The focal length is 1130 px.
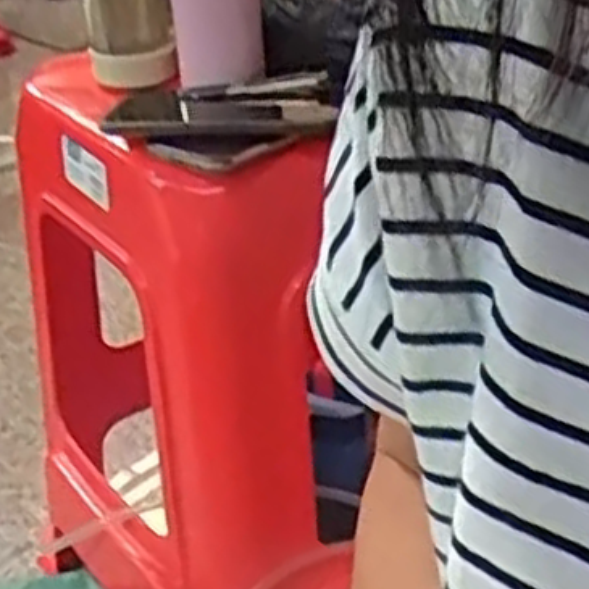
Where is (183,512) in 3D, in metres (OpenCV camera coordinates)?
(-0.079, 0.155, 0.805)

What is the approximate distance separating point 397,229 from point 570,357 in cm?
5.6

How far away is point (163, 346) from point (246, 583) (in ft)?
0.59

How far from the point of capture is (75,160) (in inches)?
30.72

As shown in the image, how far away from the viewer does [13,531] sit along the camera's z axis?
1.14m

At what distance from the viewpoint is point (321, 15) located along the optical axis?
0.79 metres

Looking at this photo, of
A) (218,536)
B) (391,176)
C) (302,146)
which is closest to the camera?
(391,176)

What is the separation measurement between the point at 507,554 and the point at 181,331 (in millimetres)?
475

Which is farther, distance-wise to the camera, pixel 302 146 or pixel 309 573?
pixel 309 573

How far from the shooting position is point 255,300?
2.369 ft

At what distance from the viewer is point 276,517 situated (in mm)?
778

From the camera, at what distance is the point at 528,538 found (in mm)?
274

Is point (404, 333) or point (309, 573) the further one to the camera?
point (309, 573)

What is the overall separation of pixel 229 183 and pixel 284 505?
0.750 ft

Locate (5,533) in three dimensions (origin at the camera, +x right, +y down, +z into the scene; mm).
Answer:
(-288, 239, 1142)

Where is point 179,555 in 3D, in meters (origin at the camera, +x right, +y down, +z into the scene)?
(-0.083, 0.190, 0.822)

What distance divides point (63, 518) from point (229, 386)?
340 mm

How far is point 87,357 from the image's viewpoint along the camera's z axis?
1018 millimetres

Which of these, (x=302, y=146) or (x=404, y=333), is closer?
(x=404, y=333)

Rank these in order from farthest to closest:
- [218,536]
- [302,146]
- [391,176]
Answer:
[218,536] > [302,146] > [391,176]

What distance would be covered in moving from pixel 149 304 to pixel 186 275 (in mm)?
44

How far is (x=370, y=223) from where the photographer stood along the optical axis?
31.6 cm

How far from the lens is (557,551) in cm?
27.0
